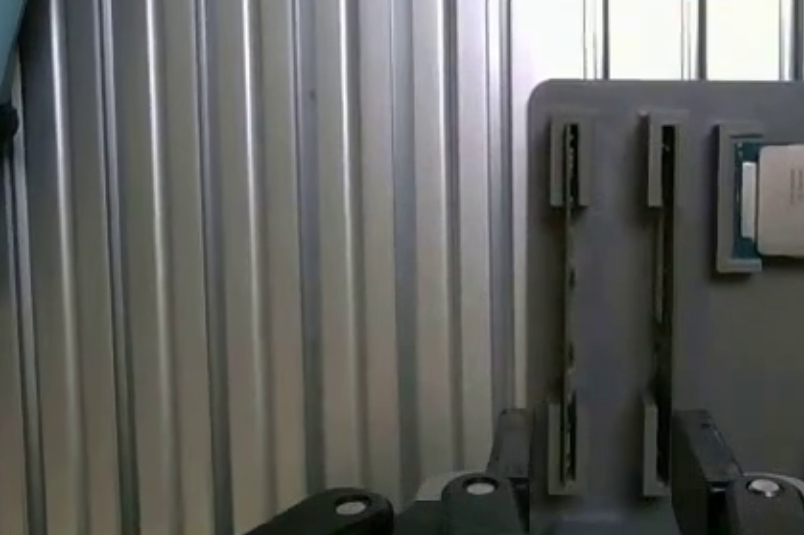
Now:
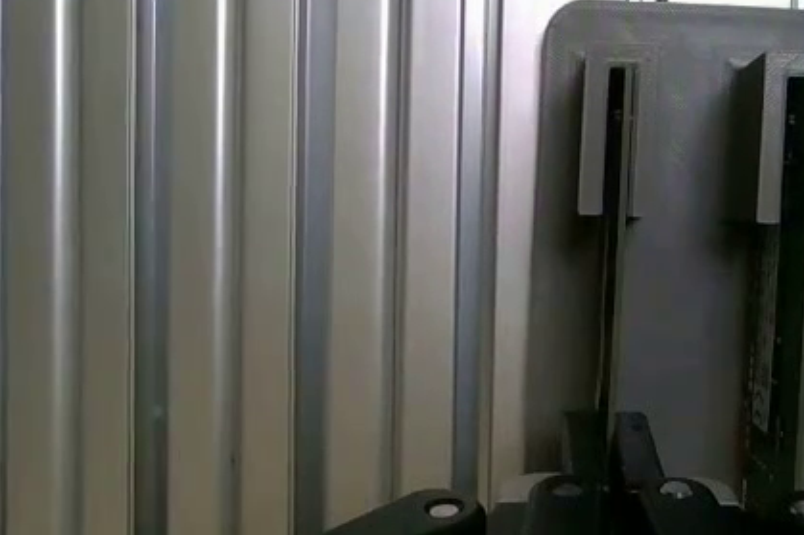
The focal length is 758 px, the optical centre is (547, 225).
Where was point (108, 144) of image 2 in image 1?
[274, 173]
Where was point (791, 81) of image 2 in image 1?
[664, 128]
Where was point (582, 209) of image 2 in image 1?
[553, 203]
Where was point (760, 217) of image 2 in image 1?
[650, 203]
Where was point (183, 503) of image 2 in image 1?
[327, 384]
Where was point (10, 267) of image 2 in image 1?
[219, 248]
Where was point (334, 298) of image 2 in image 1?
[412, 259]
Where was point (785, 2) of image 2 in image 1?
[675, 72]
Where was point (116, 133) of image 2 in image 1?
[279, 166]
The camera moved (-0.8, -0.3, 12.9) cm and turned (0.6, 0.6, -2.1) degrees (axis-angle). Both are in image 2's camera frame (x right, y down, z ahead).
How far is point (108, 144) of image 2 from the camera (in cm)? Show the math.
In image 1: (274, 173)
Lens distortion: small
Without the rotation = (274, 173) rotated by (-0.6, -0.6, 2.1) degrees = (267, 171)
Shift in x = 267 - 108 = 159 px
Pixels from centre = 267 - 547 = -280 px
Depth = (focal length × move right - pixels from centre × move ahead) / shift = (758 × (-0.8) - (-280) × 12.9) / 159 = (-606.4 - (-3612)) / 159 = 3005.6 / 159 = 18.9 cm
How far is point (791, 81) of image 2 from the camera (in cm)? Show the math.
In image 1: (664, 128)
Lens distortion: small
Without the rotation = (664, 128) rotated by (-0.6, -0.6, 2.1) degrees = (659, 140)
Shift in x = 659 - 791 = -132 px
Pixels from centre = 659 - 547 = 112 px
Depth = (focal length × move right - pixels from centre × move ahead) / shift = (758 × (-0.8) - 112 × 12.9) / (-132) = (-606.4 - 1444.8) / (-132) = -2051.2 / (-132) = 15.5 cm
